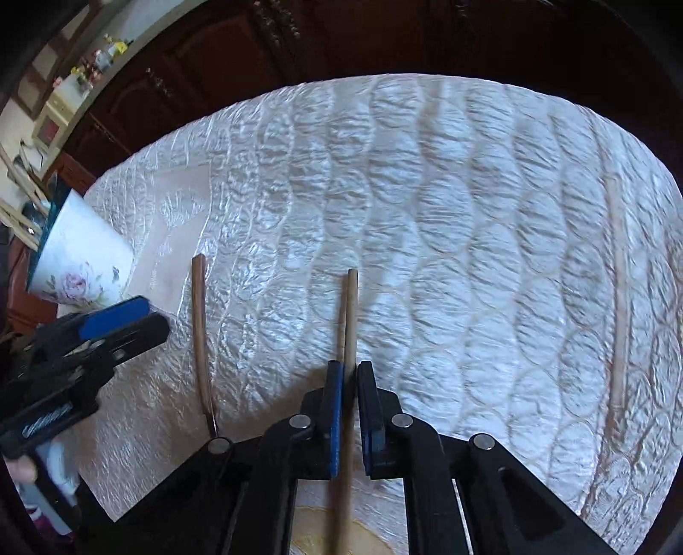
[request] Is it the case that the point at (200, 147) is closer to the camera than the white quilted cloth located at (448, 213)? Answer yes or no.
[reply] No
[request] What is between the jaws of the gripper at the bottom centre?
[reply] A thin wooden stick is between the gripper's jaws.
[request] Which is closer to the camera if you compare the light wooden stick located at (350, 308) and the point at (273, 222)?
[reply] light wooden stick located at (350, 308)
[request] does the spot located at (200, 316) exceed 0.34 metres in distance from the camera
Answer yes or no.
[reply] No
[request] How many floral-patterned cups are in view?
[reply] One
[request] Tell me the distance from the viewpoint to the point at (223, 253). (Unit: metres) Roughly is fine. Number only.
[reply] 0.17
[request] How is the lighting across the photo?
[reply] The shiny pale table covering is brightly lit, while the cabinets behind it are dark.
